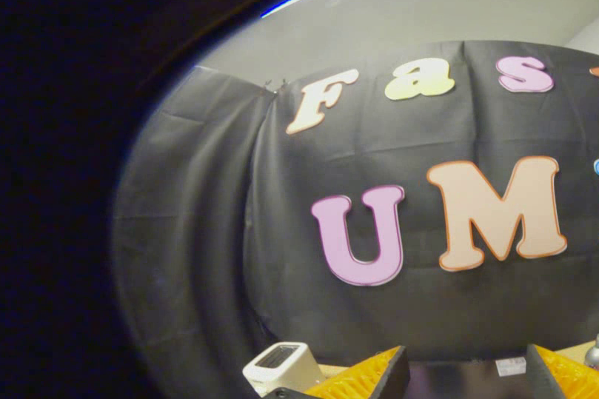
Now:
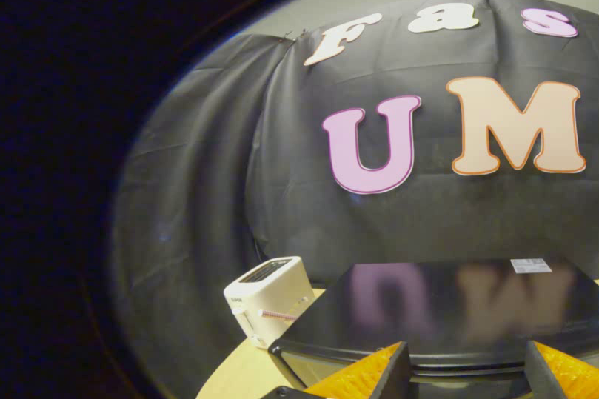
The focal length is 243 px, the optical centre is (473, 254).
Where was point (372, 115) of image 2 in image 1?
[358, 205]
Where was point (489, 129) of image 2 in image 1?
[472, 222]
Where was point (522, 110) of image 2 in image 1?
[502, 196]
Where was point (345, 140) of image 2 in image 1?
[335, 231]
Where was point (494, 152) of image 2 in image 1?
[478, 245]
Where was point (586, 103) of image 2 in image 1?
[565, 174]
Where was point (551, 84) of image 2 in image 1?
[529, 160]
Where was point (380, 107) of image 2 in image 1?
[365, 198]
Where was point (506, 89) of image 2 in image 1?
[485, 174]
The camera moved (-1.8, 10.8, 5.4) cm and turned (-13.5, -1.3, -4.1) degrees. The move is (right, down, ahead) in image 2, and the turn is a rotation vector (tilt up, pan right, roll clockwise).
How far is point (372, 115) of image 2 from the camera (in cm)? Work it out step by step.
In image 1: (358, 205)
Lens distortion: too large to triangulate
Estimated depth ≈ 49.1 cm
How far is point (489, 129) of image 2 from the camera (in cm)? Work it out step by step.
In image 1: (472, 222)
Lens distortion: too large to triangulate
Estimated depth ≈ 50.8 cm
